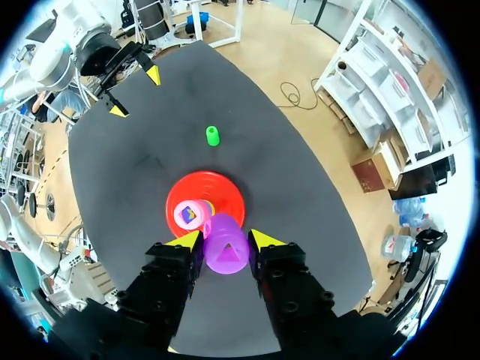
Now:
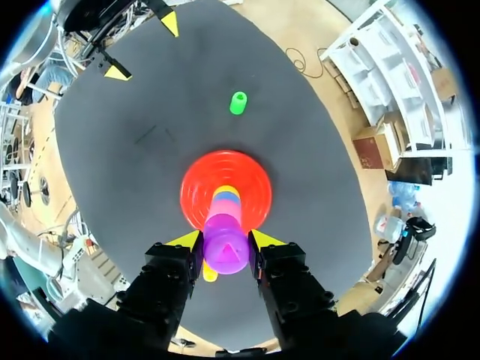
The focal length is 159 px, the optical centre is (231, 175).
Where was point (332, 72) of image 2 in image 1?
[326, 101]
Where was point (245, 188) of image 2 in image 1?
[221, 203]
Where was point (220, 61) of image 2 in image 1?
[204, 99]
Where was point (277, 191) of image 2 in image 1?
[251, 208]
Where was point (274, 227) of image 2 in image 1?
hidden
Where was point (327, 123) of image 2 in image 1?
[300, 144]
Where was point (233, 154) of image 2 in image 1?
[211, 174]
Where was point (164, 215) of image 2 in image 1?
[153, 226]
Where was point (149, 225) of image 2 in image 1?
[140, 234]
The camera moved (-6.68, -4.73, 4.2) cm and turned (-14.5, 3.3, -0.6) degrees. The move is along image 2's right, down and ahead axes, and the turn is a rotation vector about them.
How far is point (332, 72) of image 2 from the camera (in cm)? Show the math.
Same point in image 1: (326, 101)
Lens distortion: too large to triangulate
Depth by eye ≈ 102.4 cm
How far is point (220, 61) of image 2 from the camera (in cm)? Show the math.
Same point in image 1: (204, 99)
Lens distortion: too large to triangulate
Depth by eye ≈ 28.0 cm
